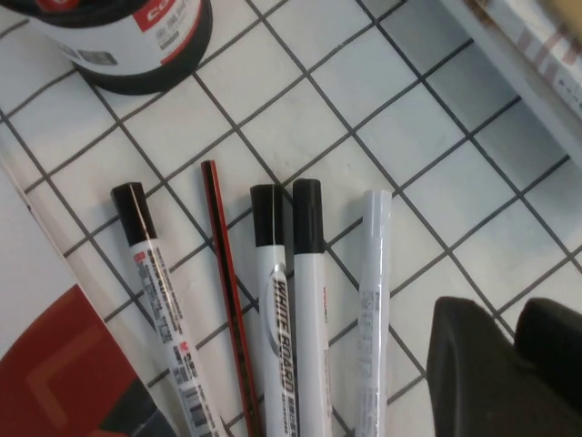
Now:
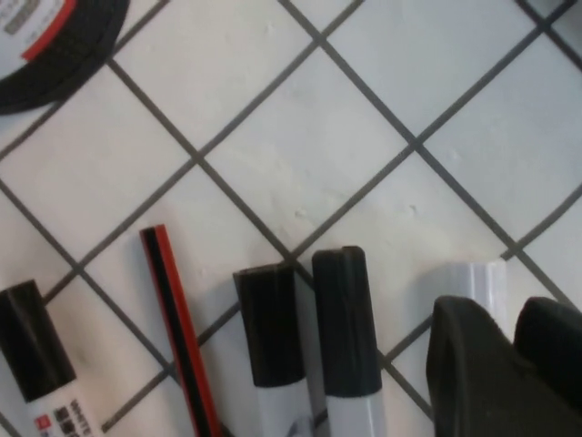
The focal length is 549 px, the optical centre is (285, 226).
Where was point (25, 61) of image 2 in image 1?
[160, 65]
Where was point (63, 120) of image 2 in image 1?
[164, 102]
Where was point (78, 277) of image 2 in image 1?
[163, 186]
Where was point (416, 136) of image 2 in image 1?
[352, 127]
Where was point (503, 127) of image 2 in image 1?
[397, 128]
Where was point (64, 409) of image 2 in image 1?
[151, 251]
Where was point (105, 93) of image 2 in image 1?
[191, 90]
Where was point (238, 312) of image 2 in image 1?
[250, 213]
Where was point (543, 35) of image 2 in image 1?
[421, 83]
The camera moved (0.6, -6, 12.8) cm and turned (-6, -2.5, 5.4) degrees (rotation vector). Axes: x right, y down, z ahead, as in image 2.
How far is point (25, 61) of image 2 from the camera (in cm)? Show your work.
Same point in image 1: (160, 65)
Lens distortion: small
With the camera's turn undone = (160, 65) rotated by (6, 2.5, -5.4) degrees = (163, 14)
Shift in x = 163 - 25 = 138 px
Pixels from centre = 163 - 285 = -122 px
Depth = (focal length × move right - pixels from centre × move ahead) / shift = (549 × 0.6 - (-122) × 12.8) / 138 = (329.4 - (-1561.6)) / 138 = 1891 / 138 = 13.7 cm
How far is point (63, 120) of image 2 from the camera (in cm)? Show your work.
Same point in image 1: (164, 102)
Lens distortion: small
With the camera's turn undone = (164, 102) rotated by (6, 2.5, -5.4) degrees = (172, 53)
Shift in x = 172 - 63 = 109 px
Pixels from centre = 172 - 285 = -113 px
Depth = (focal length × move right - pixels from centre × move ahead) / shift = (549 × 0.6 - (-113) × 12.8) / 109 = (329.4 - (-1446.4)) / 109 = 1775.8 / 109 = 16.3 cm
